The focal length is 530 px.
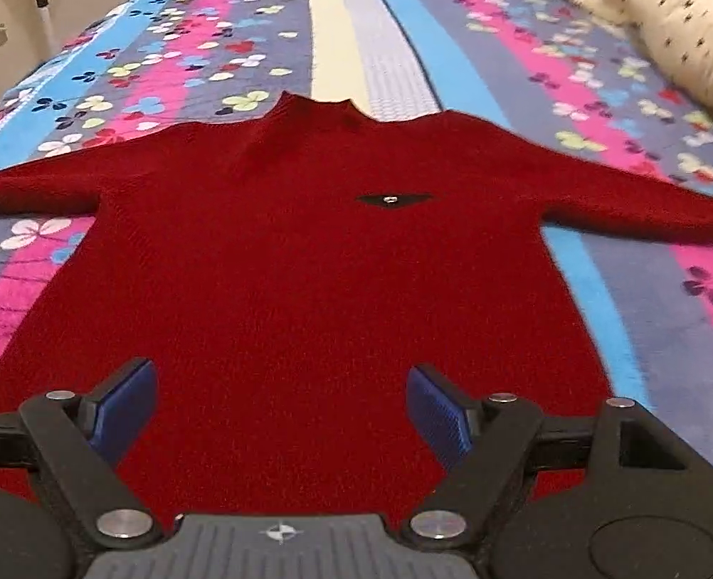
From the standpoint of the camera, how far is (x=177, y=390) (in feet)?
1.28

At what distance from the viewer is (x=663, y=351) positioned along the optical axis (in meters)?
0.45

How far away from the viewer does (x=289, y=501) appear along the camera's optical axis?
0.34m

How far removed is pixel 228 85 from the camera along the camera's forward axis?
845 mm

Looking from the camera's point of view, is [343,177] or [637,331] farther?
[343,177]

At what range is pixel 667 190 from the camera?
0.62 metres

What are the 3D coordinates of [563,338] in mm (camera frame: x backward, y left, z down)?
(-433, -178, 44)

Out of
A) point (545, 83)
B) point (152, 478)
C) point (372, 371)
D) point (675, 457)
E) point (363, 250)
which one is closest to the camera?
point (675, 457)

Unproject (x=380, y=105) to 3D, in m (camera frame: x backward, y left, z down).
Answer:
(-0.792, -0.041, -0.282)

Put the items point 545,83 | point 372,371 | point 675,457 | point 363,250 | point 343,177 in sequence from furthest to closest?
1. point 545,83
2. point 343,177
3. point 363,250
4. point 372,371
5. point 675,457

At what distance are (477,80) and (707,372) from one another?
661 millimetres

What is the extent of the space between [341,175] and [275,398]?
1.002 ft

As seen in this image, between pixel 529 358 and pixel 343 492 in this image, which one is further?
pixel 529 358

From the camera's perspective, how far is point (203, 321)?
17.37 inches

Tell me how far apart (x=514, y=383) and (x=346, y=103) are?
475mm

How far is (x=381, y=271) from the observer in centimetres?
49.3

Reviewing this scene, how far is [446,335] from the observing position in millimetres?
442

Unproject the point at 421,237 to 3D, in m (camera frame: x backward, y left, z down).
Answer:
(-0.527, -0.065, -0.050)

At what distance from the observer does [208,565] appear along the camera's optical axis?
0.05 meters

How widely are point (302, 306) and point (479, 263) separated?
0.17 metres

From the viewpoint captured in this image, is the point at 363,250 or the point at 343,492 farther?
the point at 363,250

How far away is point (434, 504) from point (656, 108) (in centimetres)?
107.2

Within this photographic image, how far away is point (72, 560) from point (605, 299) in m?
0.53
